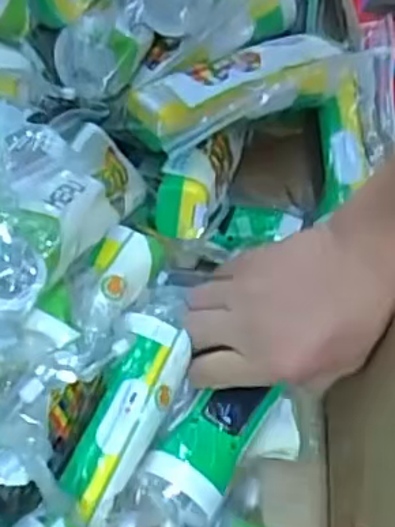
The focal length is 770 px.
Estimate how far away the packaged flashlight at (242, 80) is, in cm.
53.5
